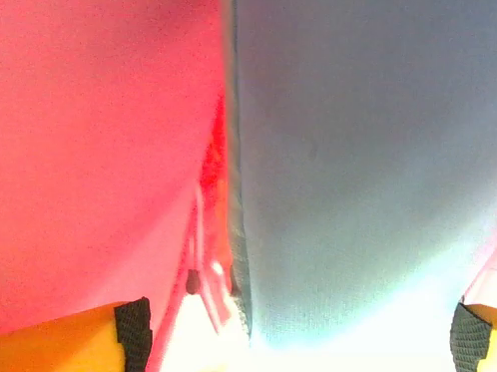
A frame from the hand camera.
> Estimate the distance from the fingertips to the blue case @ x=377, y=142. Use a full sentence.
The Euclidean distance from the gripper fingertips to the blue case @ x=377, y=142 is 4.6 cm.
